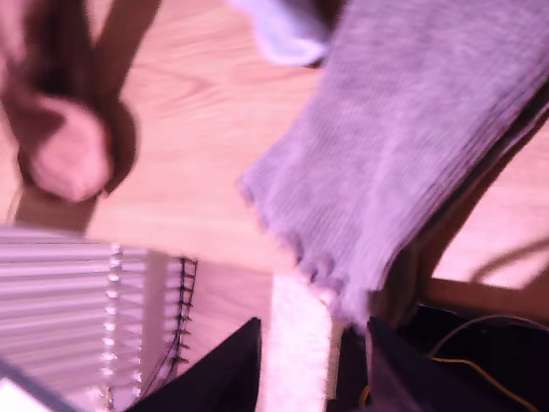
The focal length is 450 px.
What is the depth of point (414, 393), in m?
0.089
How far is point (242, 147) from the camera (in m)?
0.231
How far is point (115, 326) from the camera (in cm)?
127.8
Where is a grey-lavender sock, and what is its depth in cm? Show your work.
Position in the image: (429, 83)
Endpoints: (337, 31), (488, 167)
Size in the image = √((488 − 337)² + (167 − 31)²) = 203 px
Real size ≈ 7.5 cm
Depth = focal length × real size ÷ size in the image = 450 × 7.5 ÷ 203 = 16.6 cm
